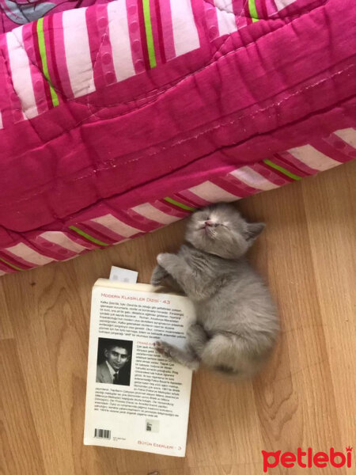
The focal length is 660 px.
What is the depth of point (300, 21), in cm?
63.2
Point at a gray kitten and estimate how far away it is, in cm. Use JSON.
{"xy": [221, 294], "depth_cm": 72.4}
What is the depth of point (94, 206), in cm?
70.2
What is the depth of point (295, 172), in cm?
69.1
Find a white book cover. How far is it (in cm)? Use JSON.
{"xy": [136, 369], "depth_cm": 76.9}
